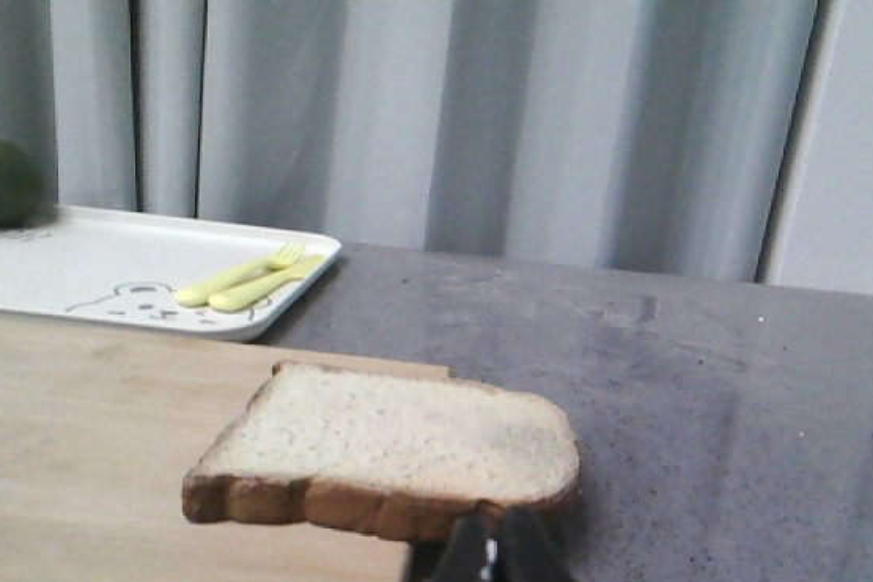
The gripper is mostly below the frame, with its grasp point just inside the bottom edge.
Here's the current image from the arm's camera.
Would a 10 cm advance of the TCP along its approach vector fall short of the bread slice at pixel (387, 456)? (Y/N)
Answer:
Y.
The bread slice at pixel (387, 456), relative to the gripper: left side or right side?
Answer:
Left.
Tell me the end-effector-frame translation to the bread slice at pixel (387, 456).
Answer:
Left by 4.2 cm, down by 6.4 cm, forward by 15.9 cm.
